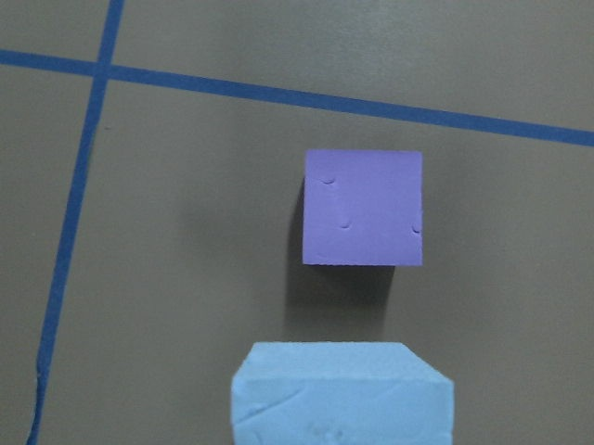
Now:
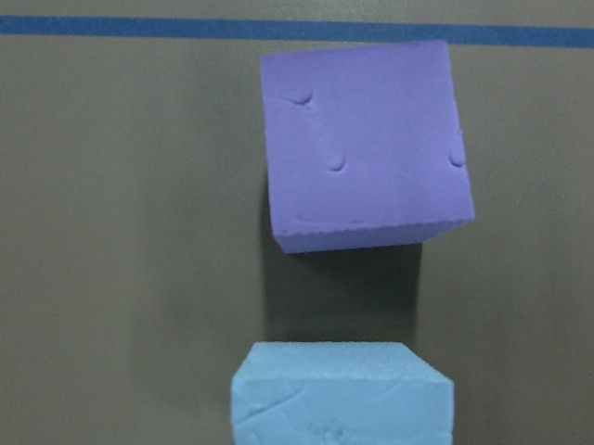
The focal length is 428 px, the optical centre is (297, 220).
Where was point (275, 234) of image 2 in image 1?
[303, 263]
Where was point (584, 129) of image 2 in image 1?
[517, 197]
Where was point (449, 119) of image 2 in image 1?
[416, 203]
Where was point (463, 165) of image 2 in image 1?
[420, 232]
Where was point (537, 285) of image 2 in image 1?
[468, 299]
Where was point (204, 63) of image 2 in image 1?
[259, 120]
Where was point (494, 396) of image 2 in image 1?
hidden
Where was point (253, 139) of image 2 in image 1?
[289, 179]
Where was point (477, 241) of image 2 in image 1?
[432, 266]
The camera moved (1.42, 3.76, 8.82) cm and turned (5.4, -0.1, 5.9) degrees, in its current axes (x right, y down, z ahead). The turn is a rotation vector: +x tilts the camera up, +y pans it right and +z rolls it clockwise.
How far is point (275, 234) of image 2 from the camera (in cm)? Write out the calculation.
In image 1: (303, 263)
Lens distortion: small
Without the rotation = (303, 263) rotated by (-5.4, 0.1, -5.9) degrees = (310, 303)
Parallax in y = 303 - 234 = 69 px
Pixels from centre = 303 - 220 = 83 px
Depth = (focal length * move down - pixels from centre * move ahead) / parallax = (428 * 3.76 - 83 * 8.82) / 69 = (1609.28 - 732.06) / 69 = 877.22 / 69 = 12.7 cm
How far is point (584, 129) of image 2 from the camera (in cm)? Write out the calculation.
In image 1: (517, 197)
Lens distortion: small
Without the rotation = (517, 197) rotated by (-5.4, 0.1, -5.9) degrees = (516, 215)
Parallax in y = 215 - 129 = 86 px
Pixels from centre = 215 - 220 = -5 px
Depth = (focal length * move down - pixels from centre * move ahead) / parallax = (428 * 3.76 - (-5) * 8.82) / 86 = (1609.28 - (-44.1)) / 86 = 1653.38 / 86 = 19.2 cm
